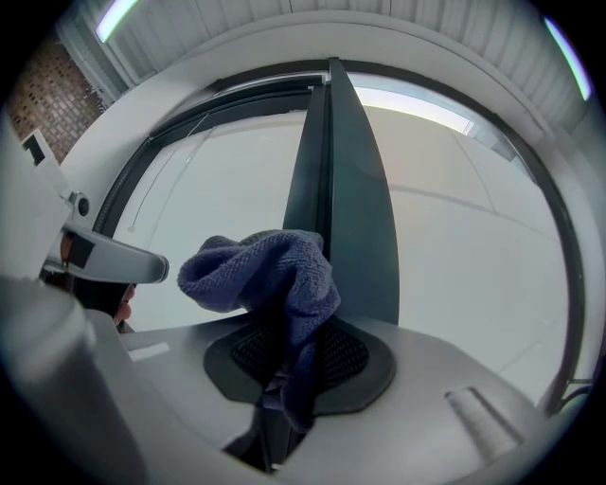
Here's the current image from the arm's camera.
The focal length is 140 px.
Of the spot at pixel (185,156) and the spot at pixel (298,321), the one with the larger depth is the spot at pixel (185,156).
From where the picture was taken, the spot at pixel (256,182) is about 28 centimetres away.
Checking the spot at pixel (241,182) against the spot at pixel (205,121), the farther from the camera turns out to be the spot at pixel (205,121).
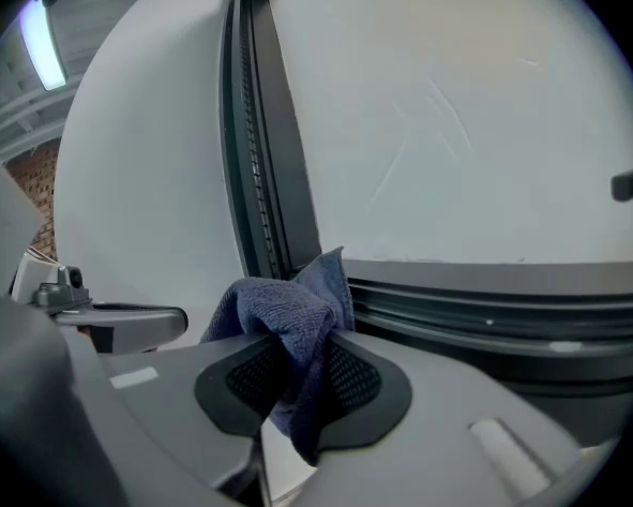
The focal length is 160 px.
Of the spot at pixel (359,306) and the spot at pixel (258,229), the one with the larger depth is the spot at pixel (258,229).
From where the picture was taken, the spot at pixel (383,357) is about 6 centimetres away.
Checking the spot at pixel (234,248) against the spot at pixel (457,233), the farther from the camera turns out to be the spot at pixel (234,248).
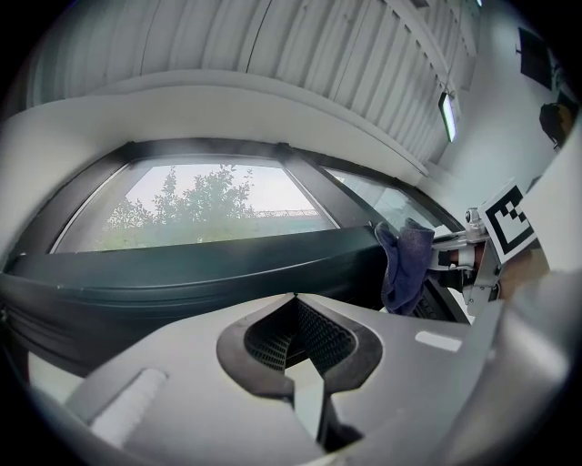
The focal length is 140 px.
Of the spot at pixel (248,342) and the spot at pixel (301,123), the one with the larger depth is the spot at pixel (301,123).
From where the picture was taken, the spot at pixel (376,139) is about 102 centimetres away.
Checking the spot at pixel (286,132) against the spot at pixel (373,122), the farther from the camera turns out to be the spot at pixel (373,122).
